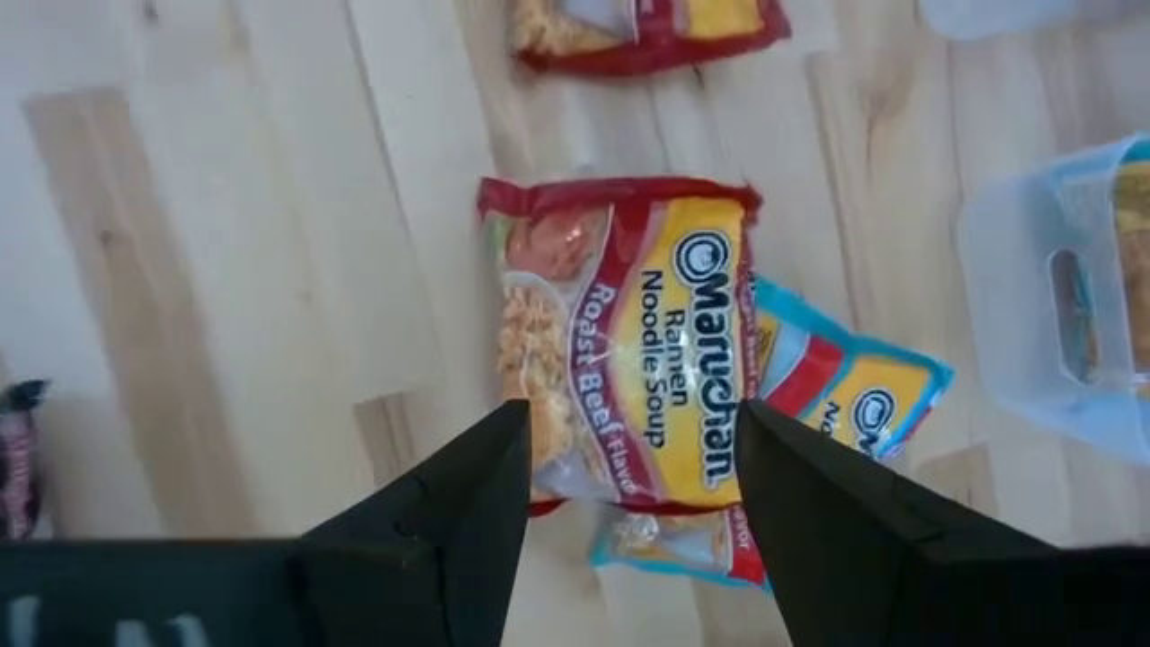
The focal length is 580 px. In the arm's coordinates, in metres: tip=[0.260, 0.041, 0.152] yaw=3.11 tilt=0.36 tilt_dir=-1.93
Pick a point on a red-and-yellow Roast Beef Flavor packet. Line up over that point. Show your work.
Red-and-yellow Roast Beef Flavor packet: pixel (619, 351)
Where the gripper would land: (569, 368)
Gap right in the picture ≈ 0.020 m
Gap up in the picture ≈ 0.007 m
Picture right, in the arm's axes = (cos(yaw), sin(yaw)) = (cos(3.11), sin(3.11)) = (-1.000, 0.032)
Picture up, in the arm's axes = (-sin(yaw), cos(yaw)) = (-0.032, -1.000)
Move = gap right × picture right + gap up × picture up = 0.020 × (-1.000, 0.032) + 0.007 × (-0.032, -1.000) = (-0.020, -0.006) m
Target = tip + move = (0.260, 0.041) + (-0.020, -0.006) = (0.240, 0.035) m
Length of the move = √((-0.020)² + (-0.006)²) = 0.021 m
Already lined up (within 0.02 m)? 0.021 ≥ 0.02, so no
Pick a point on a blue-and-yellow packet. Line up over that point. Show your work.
Blue-and-yellow packet: pixel (863, 389)
Where the gripper would land: (569, 368)
Gap right in the picture ≈ 0.129 m
Gap up in the picture ≈ -0.010 m
Picture right, in the arm's axes = (cos(yaw), sin(yaw)) = (cos(3.11), sin(3.11)) = (-1.000, 0.032)
Picture up, in the arm's axes = (-sin(yaw), cos(yaw)) = (-0.032, -1.000)
Move = gap right × picture right + gap up × picture up = 0.129 × (-1.000, 0.032) + (-0.010) × (-0.032, -1.000) = (-0.129, 0.014) m
Target = tip + move = (0.260, 0.041) + (-0.129, 0.014) = (0.131, 0.055) m
Length of the move = √((-0.129)² + 0.014²) = 0.130 m
Already lined up (within 0.02 m)? 0.130 ≥ 0.02, so no
